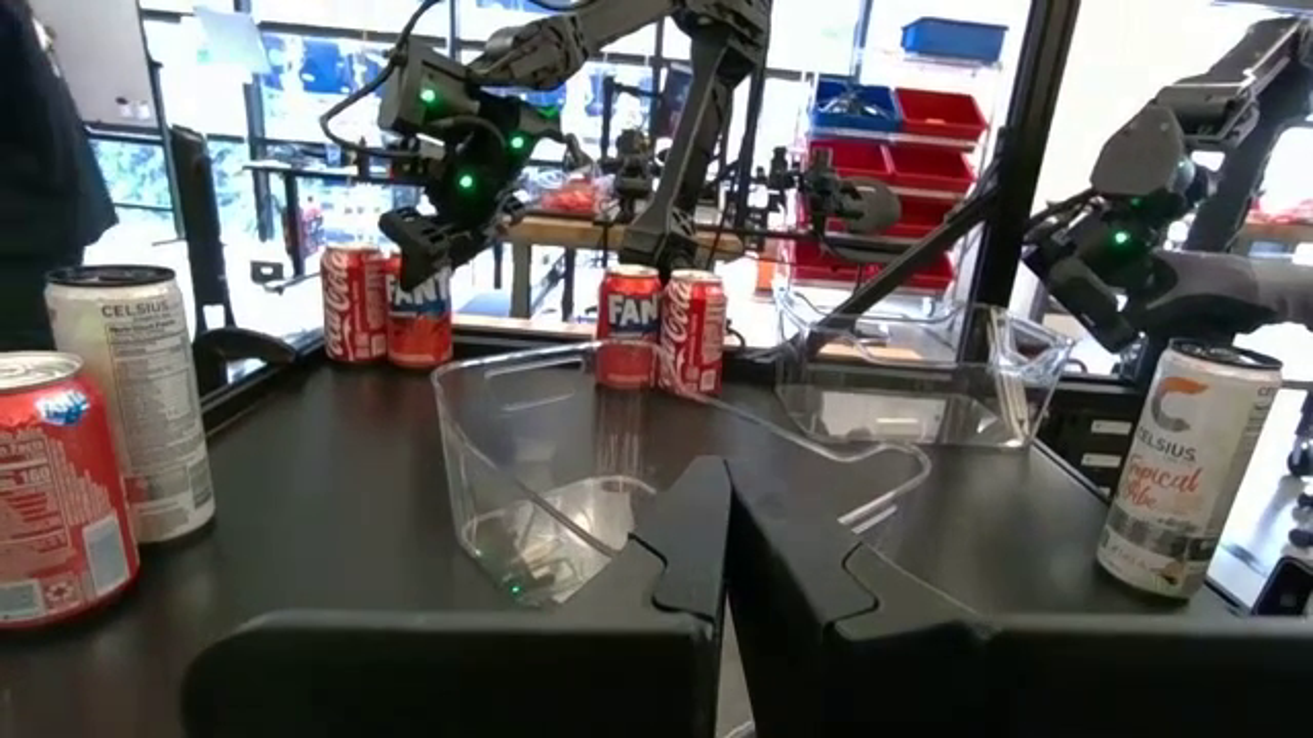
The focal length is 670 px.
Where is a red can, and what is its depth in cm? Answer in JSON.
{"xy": [70, 562], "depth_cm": 31.3}
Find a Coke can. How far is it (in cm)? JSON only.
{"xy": [694, 304], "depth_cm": 66.5}
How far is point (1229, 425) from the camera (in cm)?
37.4
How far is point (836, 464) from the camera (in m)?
0.570
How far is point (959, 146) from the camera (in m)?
3.529
